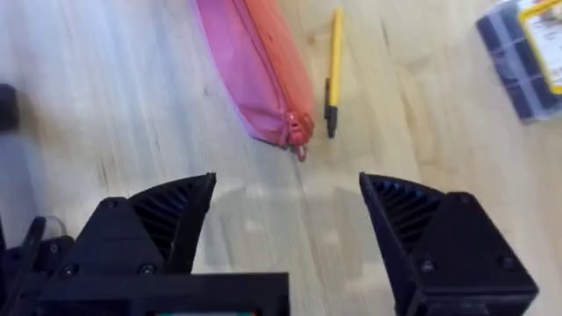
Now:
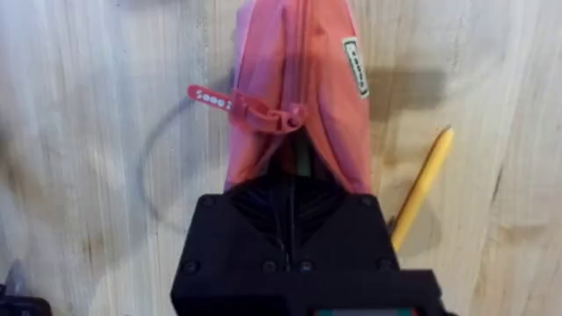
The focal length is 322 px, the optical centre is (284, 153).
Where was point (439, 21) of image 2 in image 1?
out of view
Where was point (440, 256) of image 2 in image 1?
[372, 99]
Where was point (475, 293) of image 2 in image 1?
[409, 121]
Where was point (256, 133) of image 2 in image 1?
out of view
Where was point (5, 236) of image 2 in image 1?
[33, 185]
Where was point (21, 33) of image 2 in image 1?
[40, 21]
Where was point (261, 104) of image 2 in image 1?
out of view
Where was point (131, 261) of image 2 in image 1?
[141, 175]
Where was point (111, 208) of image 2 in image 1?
[118, 133]
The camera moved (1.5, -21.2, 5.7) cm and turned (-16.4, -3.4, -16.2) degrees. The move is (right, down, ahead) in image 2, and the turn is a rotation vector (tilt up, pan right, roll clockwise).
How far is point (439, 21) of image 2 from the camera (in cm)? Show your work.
Same point in image 1: out of view, so can't triangulate
Depth ≈ 22.4 cm
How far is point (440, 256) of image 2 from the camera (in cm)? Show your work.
Same point in image 1: (372, 99)
Lens distortion: small
Without the rotation = (372, 99) rotated by (16.4, 3.4, 16.2) degrees = (428, 30)
Parallax in y = 30 − 256 = -226 px
Pixels from centre = 30 − 153 = -123 px
Depth = (focal length × move down − pixels from centre × move ahead) / parallax = (322 × (-21.2) − (-123) × 5.7) / (-226) = (-6826.4 − (-701.1)) / (-226) = -6125.3 / (-226) = 27.1 cm
